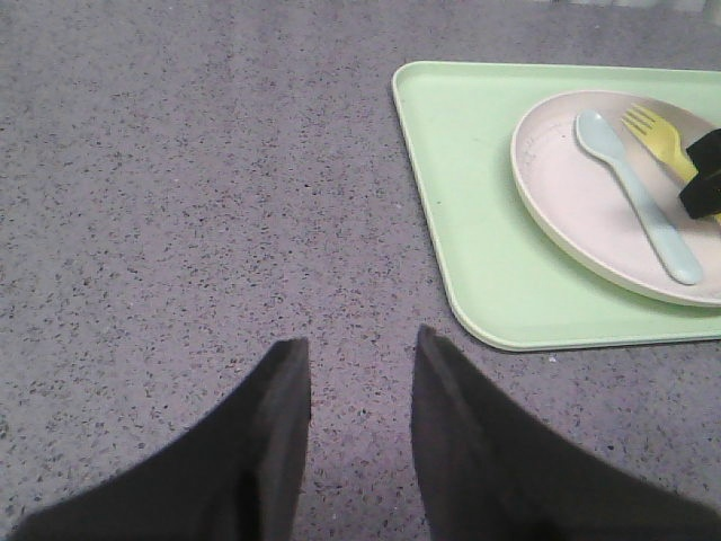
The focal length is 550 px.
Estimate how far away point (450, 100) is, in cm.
44.9
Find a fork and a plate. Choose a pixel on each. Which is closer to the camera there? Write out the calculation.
Fork: at (657, 134), depth ≈ 43.5 cm
Plate: at (571, 194), depth ≈ 39.1 cm
Comparison: 39.1 < 43.5
Closer: plate
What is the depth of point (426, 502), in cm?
10.3
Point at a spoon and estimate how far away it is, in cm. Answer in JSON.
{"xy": [597, 135], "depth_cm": 42.2}
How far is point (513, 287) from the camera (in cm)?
33.5
